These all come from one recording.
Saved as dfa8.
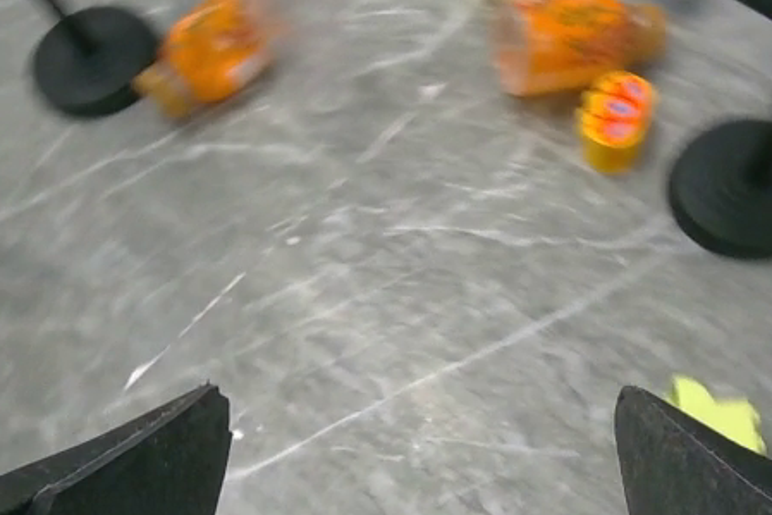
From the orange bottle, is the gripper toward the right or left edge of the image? Left
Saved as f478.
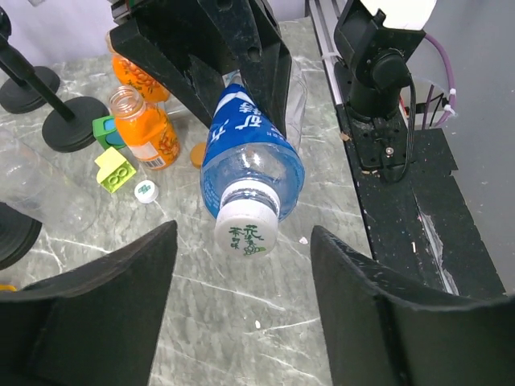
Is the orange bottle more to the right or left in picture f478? Left
